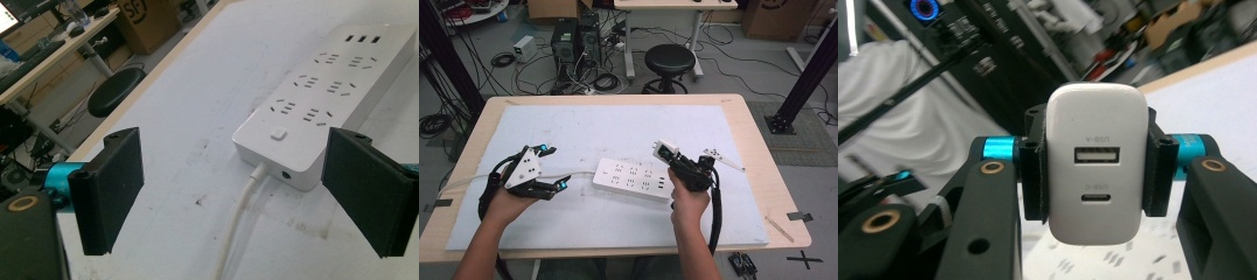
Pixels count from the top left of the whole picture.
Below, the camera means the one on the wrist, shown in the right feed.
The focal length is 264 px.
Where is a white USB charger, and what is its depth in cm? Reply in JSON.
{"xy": [1098, 160], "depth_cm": 9.2}
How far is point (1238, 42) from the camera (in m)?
1.483
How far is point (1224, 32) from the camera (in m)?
1.399
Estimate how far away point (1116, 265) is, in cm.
19.5
